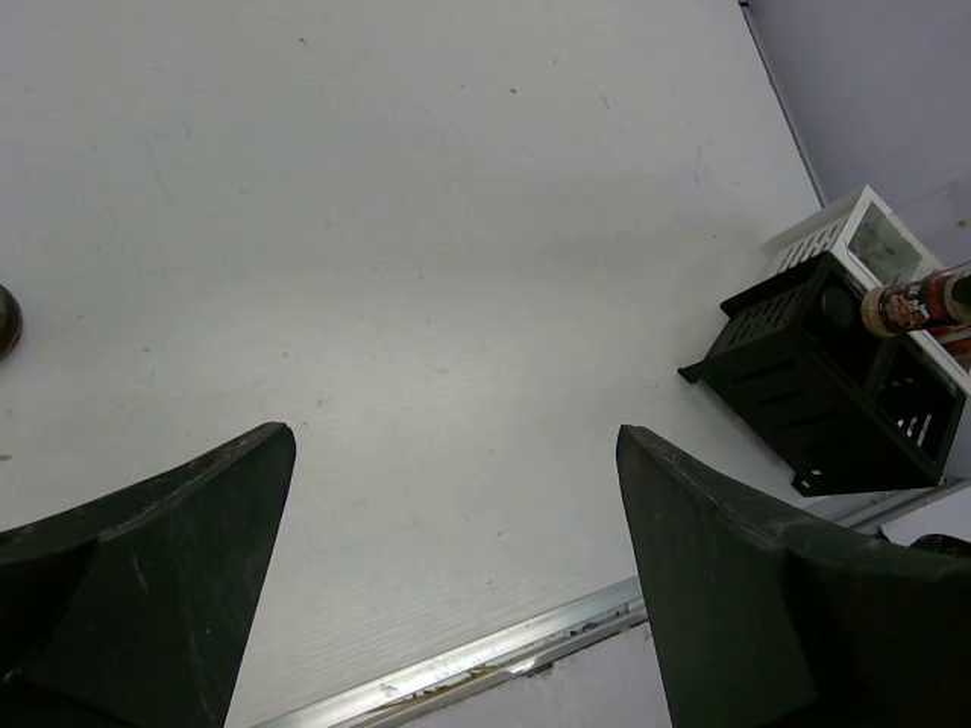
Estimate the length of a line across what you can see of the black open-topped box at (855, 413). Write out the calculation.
Physical size ≈ 23.4 cm
Edge pixels: (737, 295), (928, 486)
Size in the image = √((928 - 737)² + (486 - 295)²) = 270 px
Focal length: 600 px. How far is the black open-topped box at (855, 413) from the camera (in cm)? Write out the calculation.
Distance = focal length · physical size / size in the image = 600 · 23.4 / 270 = 52.0 cm
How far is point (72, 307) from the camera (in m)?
0.409
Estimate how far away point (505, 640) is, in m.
0.457
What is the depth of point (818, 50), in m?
0.769
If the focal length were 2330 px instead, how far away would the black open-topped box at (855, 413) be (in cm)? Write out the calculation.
Distance = focal length · physical size / size in the image = 2330 · 23.4 / 270 = 201.9 cm
